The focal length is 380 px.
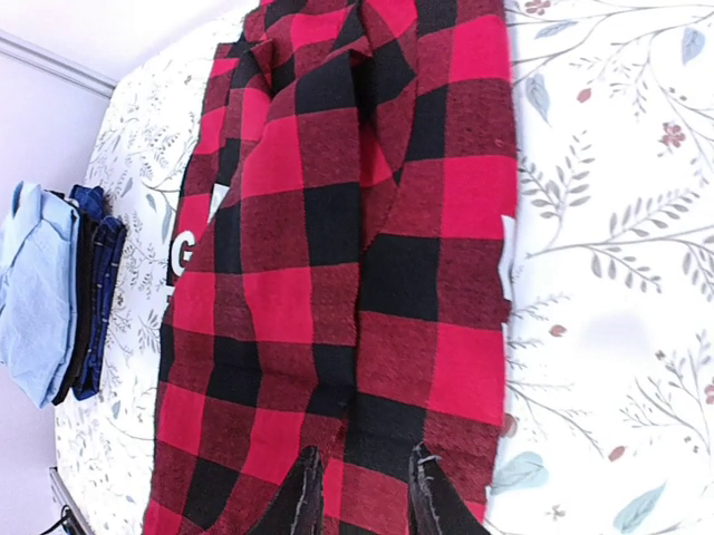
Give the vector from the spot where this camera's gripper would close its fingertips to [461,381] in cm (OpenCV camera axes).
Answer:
(4.1, -0.4, 5.5)

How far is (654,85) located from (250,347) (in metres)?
0.25

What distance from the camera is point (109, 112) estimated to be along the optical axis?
501 millimetres

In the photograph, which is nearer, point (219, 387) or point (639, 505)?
point (639, 505)

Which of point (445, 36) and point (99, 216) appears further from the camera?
point (99, 216)

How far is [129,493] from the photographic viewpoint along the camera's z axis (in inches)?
12.03

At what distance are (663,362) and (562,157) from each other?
101mm

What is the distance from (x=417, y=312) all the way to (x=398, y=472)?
7.4cm

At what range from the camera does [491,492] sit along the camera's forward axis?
145 millimetres

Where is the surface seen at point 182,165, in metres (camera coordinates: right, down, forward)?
(-0.164, -0.093, 0.318)

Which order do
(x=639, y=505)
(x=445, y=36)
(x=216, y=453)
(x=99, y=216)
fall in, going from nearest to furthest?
(x=639, y=505), (x=445, y=36), (x=216, y=453), (x=99, y=216)

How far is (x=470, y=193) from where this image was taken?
16.0cm

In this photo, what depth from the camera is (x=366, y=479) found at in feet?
0.53

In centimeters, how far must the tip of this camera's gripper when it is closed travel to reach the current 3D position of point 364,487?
8.8

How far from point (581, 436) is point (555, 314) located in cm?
5.5

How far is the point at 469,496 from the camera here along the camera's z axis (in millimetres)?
137

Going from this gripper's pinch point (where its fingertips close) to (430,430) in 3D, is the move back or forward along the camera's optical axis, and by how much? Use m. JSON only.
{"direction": "forward", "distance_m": 0.057}

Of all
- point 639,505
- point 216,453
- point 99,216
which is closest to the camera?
point 639,505

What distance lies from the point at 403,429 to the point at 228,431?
10.6cm

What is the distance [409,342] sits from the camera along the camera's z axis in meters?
0.16

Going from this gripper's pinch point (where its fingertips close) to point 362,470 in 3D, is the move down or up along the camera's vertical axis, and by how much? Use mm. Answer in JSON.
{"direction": "down", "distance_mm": 45}

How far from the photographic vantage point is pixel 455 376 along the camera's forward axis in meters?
0.15

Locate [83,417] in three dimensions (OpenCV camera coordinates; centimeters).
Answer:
(-37.1, 20.4, 39.0)

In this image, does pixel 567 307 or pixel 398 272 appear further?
pixel 398 272

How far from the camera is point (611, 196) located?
0.14 metres

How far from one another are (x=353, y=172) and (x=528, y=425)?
14.4cm

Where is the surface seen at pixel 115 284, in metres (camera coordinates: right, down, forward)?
(-0.269, 0.021, 0.361)
